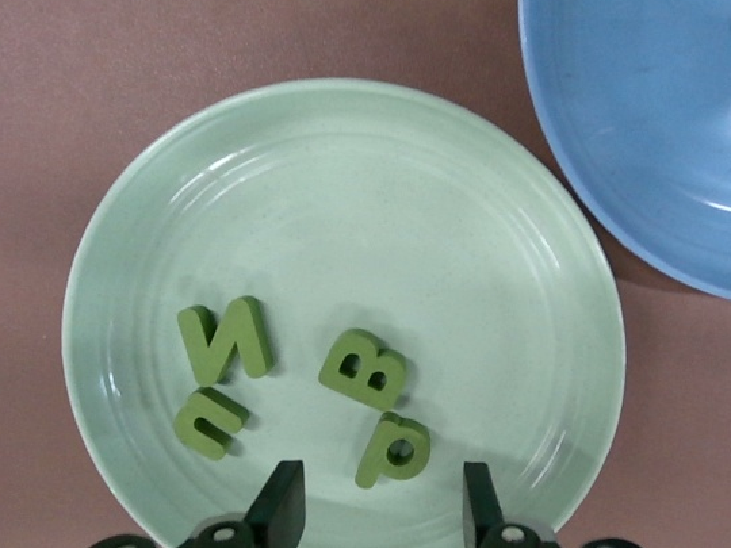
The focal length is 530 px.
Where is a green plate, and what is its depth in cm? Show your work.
Pixel: (329, 168)
Opposite edges: (111, 490), (572, 199)
Span in pixels = √((572 - 111)² + (490 - 199)²) = 545 px
Actual span ≈ 19.6 cm
Depth = focal length × actual span / span in pixels = 530 × 19.6 / 545 = 19.1 cm
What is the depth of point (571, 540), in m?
0.226
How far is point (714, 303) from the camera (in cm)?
20.1
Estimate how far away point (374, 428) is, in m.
0.213
